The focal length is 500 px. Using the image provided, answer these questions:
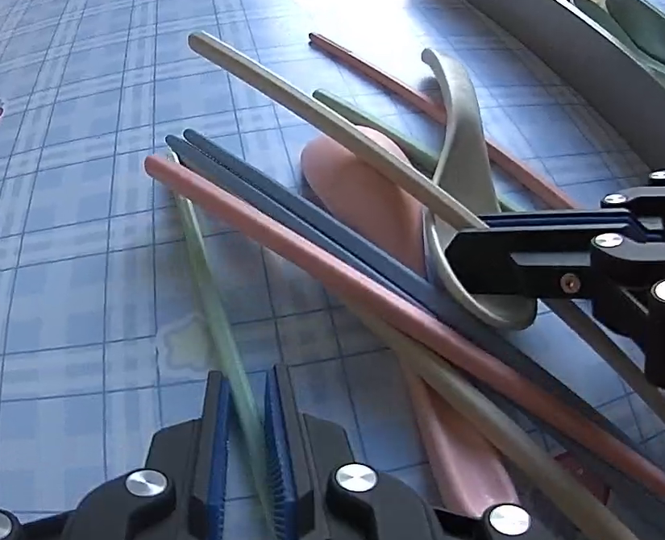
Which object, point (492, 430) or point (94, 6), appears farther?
point (94, 6)

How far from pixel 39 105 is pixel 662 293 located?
0.252m

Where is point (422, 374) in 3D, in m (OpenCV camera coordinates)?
(0.024, 0.027, 0.128)

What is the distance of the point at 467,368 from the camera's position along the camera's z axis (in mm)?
125

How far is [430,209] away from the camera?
5.60 inches

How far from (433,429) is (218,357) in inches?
2.43

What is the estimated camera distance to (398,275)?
13.6 centimetres

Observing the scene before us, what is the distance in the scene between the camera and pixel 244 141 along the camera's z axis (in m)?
0.187

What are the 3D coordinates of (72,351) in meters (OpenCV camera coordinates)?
(-0.076, 0.025, 0.131)

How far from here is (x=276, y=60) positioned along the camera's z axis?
22.2cm

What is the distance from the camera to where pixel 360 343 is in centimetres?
14.0

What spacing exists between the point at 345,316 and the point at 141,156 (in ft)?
0.338

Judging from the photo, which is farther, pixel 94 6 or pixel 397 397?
pixel 94 6

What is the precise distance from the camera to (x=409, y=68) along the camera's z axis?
0.733 feet

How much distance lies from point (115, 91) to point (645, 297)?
22.2cm

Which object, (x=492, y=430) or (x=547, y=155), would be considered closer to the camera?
(x=492, y=430)

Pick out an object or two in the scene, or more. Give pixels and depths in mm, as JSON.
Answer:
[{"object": "pale green chopstick", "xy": [225, 330], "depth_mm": 138}]

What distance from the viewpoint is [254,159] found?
18.1 centimetres
